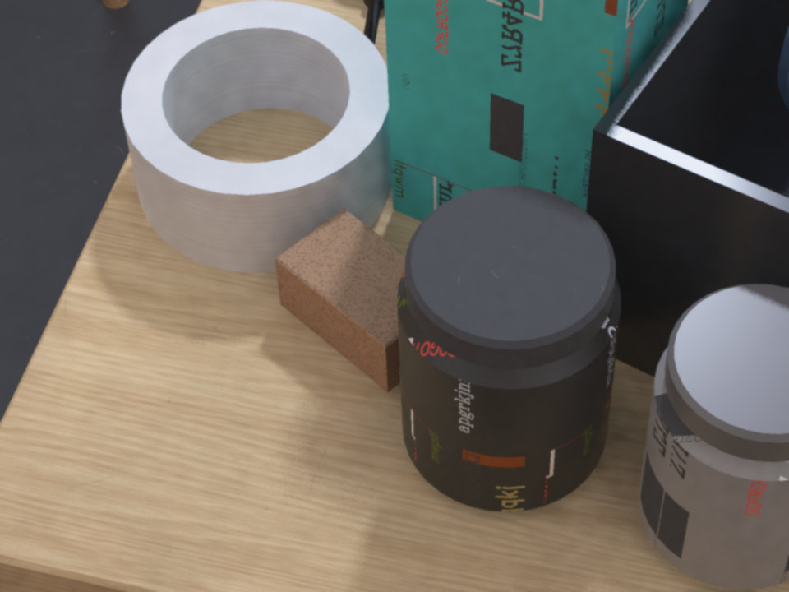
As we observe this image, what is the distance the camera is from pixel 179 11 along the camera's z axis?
6.485 feet

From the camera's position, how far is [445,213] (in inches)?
25.11

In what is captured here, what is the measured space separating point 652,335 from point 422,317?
4.76 inches

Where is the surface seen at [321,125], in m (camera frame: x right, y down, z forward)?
(-0.031, -0.074, 0.806)

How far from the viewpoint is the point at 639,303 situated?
0.691 metres

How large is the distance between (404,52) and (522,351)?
0.148 m

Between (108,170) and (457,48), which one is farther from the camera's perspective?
(108,170)

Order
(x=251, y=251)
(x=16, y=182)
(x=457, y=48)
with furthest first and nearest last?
1. (x=16, y=182)
2. (x=251, y=251)
3. (x=457, y=48)

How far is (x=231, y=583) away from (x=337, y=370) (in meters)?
0.100

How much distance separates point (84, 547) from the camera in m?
0.679

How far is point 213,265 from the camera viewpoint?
0.758 m

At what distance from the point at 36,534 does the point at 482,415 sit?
175mm

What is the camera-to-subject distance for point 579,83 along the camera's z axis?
660 millimetres

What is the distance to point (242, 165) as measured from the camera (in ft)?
2.388

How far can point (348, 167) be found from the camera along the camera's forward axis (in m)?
0.729

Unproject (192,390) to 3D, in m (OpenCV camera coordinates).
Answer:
(-0.078, 0.037, 0.721)

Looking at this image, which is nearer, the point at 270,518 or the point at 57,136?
the point at 270,518
